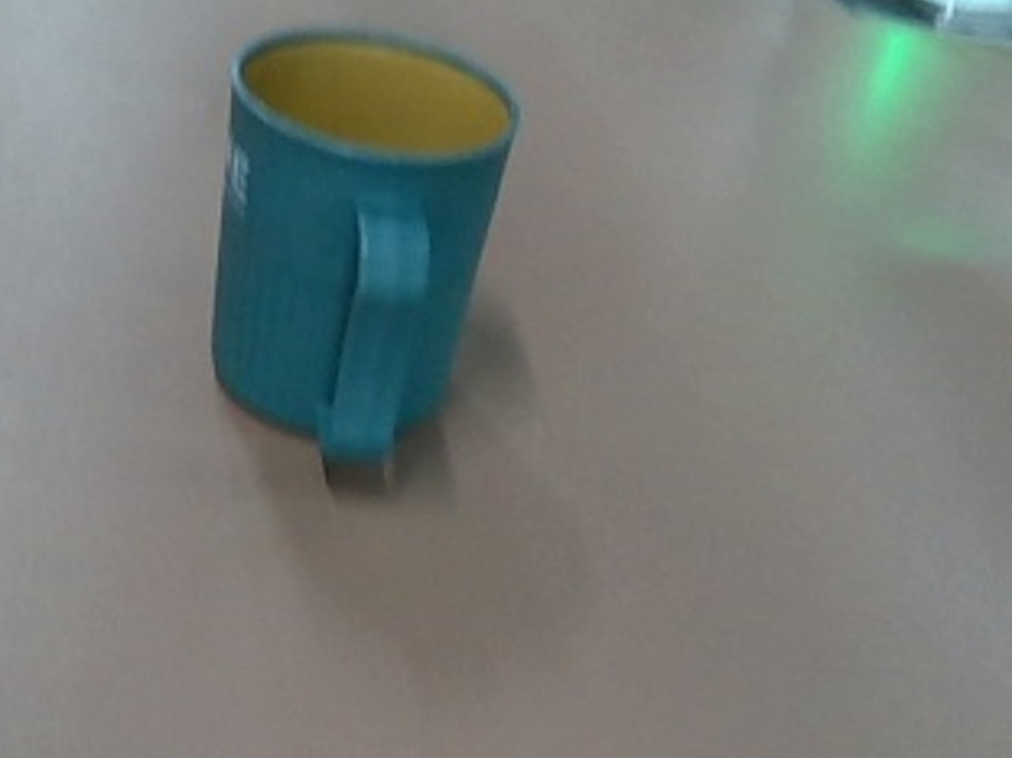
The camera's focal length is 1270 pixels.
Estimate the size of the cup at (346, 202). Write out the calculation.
Physical size ≈ 12.0 cm
Opposite edges: (289, 423), (390, 36)
Size in pixels = sqrt((390 - 289)^2 + (423 - 36)^2) = 400 px
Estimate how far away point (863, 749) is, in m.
0.315
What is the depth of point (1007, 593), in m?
0.372
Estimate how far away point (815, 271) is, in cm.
51.5
